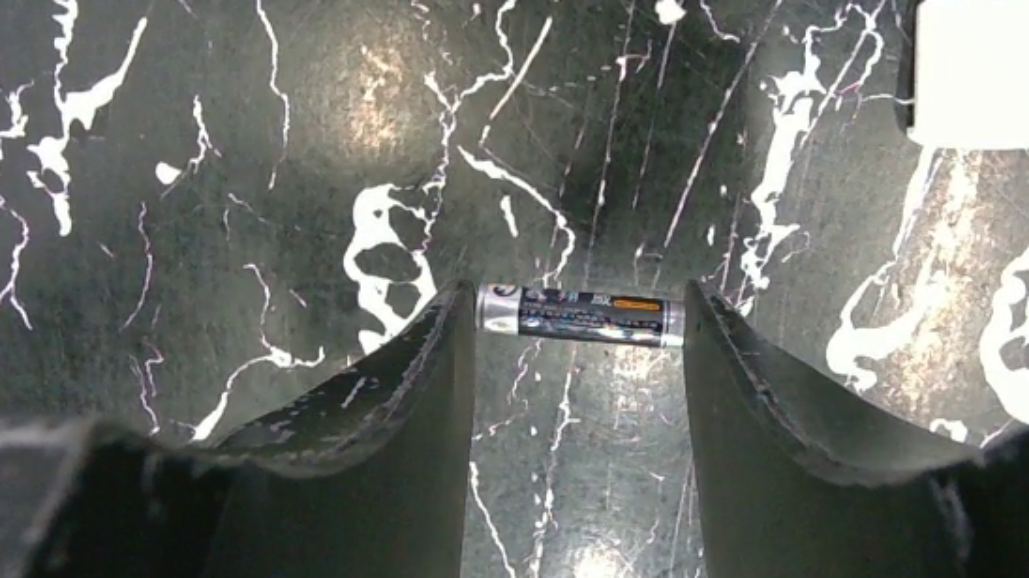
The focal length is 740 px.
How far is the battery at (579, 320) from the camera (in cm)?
15.4
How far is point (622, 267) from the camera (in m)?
0.19
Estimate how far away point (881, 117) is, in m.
0.18
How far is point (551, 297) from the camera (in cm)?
15.3
